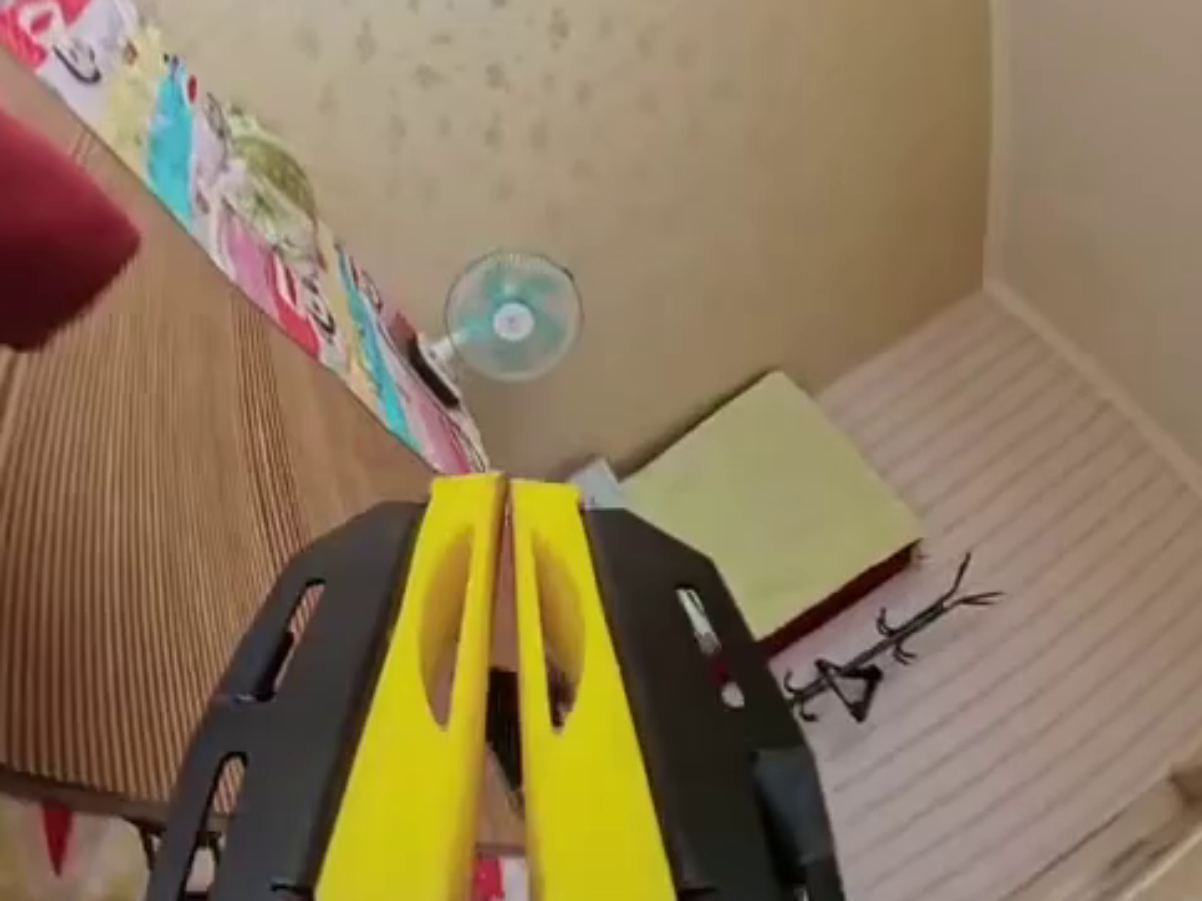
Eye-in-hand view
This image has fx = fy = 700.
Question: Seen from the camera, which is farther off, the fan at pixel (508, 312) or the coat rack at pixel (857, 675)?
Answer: the coat rack

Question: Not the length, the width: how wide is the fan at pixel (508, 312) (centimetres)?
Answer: 43.3 cm

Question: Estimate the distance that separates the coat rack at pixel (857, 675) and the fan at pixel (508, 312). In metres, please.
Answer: 2.168 m

